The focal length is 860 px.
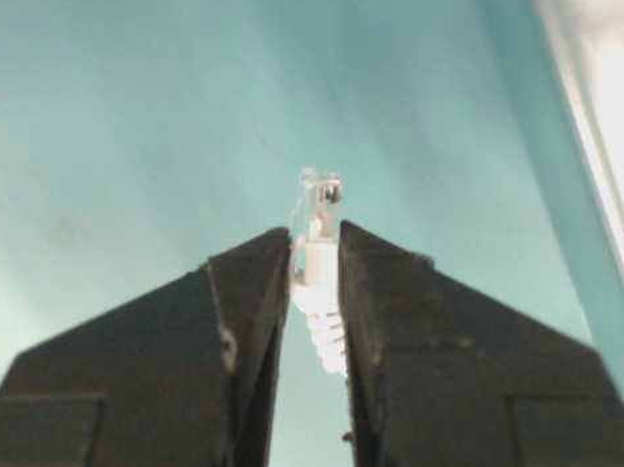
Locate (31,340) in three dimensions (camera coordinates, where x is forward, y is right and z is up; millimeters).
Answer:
(218, -70, -27)

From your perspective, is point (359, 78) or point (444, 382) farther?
point (359, 78)

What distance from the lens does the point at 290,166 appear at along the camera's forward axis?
201 millimetres

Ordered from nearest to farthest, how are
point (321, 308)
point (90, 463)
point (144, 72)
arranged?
point (90, 463), point (321, 308), point (144, 72)

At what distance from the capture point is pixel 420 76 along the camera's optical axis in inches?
7.57

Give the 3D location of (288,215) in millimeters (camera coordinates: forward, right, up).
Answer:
(205, -6, 4)

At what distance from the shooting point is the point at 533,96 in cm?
19.4

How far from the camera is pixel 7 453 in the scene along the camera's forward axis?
7.1 cm

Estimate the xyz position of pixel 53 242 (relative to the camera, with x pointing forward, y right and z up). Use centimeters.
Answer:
(20.8, -6.2, -0.2)

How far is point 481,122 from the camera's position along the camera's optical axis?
0.644ft

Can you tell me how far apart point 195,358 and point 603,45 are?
0.11 meters

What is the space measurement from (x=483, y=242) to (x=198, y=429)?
0.14 m

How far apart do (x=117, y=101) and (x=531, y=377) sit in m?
0.14

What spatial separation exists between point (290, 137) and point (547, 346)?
0.12 meters

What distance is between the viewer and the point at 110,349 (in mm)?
88

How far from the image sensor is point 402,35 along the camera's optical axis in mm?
189

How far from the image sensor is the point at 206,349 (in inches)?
3.45

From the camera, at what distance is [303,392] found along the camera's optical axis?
223mm

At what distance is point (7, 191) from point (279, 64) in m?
0.07

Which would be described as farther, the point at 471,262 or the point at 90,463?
the point at 471,262

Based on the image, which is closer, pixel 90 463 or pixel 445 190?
pixel 90 463

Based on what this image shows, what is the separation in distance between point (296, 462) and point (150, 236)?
0.07 meters

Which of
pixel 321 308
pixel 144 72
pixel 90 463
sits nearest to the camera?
pixel 90 463
